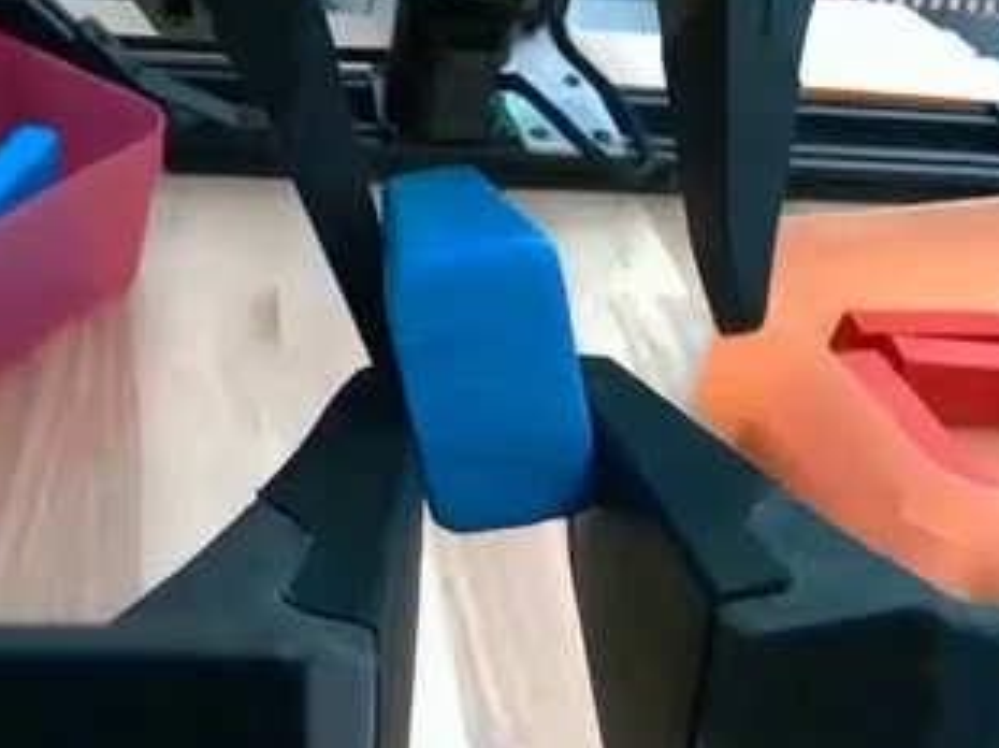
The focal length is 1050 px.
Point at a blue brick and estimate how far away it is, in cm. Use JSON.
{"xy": [475, 288], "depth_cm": 8.7}
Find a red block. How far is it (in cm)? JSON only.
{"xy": [978, 378], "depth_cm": 38.3}
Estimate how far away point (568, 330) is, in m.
0.088
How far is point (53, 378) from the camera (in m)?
0.361
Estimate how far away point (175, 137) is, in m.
0.466
